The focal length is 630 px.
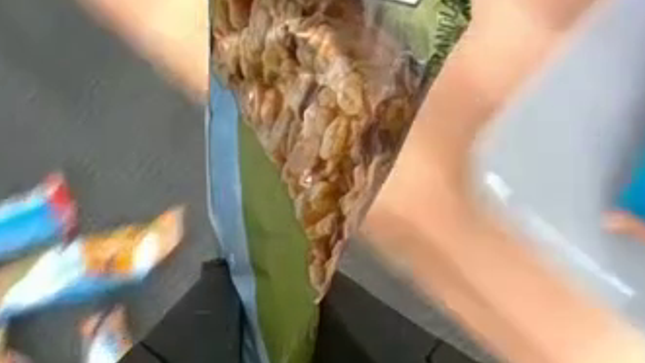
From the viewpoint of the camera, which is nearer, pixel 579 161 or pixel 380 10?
pixel 380 10

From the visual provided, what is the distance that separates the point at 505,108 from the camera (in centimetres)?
32.9

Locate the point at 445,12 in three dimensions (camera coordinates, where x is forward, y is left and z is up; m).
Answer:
(0.084, -0.015, 0.021)

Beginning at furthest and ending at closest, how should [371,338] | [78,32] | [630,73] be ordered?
[78,32] > [630,73] > [371,338]

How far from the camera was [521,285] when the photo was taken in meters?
0.328

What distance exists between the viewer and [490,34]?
330mm

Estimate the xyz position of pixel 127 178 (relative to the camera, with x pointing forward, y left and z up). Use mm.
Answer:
(343, 109, 2)

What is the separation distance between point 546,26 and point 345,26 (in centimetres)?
27.6

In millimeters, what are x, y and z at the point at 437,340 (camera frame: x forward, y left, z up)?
(79, -14, -19)

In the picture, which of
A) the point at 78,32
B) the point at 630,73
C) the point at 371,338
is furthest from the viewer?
the point at 78,32

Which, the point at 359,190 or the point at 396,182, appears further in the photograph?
the point at 396,182

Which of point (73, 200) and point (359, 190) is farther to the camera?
point (73, 200)

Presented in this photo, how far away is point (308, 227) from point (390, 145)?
0.050 feet

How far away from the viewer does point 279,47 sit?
80 mm

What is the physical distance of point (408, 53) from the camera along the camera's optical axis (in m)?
0.083

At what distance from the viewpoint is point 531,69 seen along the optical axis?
32.9 centimetres

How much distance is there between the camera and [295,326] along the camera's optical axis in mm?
89

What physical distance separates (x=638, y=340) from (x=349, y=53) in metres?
0.298

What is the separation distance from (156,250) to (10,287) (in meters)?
0.085

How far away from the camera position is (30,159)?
1.138ft

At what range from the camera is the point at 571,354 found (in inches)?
12.82

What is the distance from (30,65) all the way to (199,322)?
1.059ft

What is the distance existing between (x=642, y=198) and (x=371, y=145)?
0.260 m
